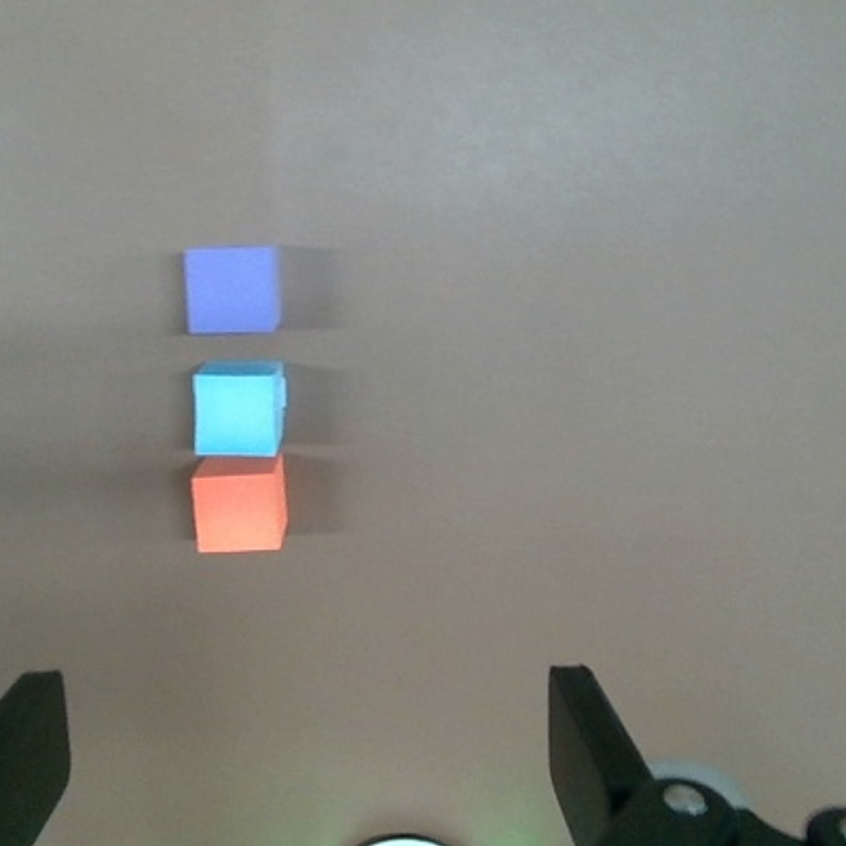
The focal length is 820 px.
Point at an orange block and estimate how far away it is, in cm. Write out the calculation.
Pixel: (237, 491)
Edge pixels: (237, 456), (240, 549)
Apparent size = √((240 − 237)² + (549 − 456)²) = 93 px
Actual size ≈ 7.0 cm
Depth = focal length × actual size / apparent size = 820 × 7.0 / 93 = 61.7 cm
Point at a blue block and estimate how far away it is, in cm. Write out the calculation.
Pixel: (237, 396)
Edge pixels: (195, 409), (284, 409)
Apparent size = 284 − 195 = 89 px
Actual size ≈ 6.5 cm
Depth = focal length × actual size / apparent size = 820 × 6.5 / 89 = 59.9 cm
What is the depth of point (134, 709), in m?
0.717
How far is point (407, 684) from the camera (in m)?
0.708
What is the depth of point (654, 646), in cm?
69.7
